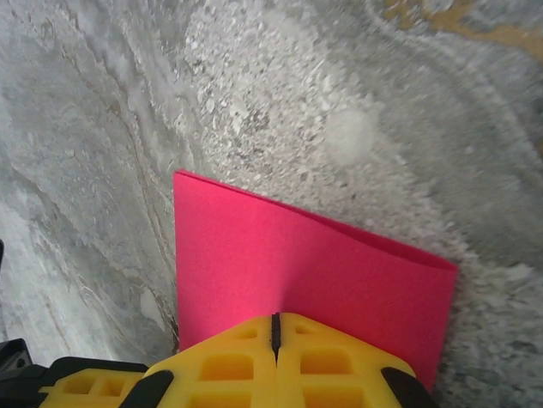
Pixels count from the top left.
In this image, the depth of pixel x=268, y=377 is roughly 2.4 inches.
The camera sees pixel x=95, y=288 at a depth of 8.1 inches.
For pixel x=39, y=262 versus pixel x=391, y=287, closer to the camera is pixel x=391, y=287.
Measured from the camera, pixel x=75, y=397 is 4.8 inches away.
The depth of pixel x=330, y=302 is 3.2 inches.
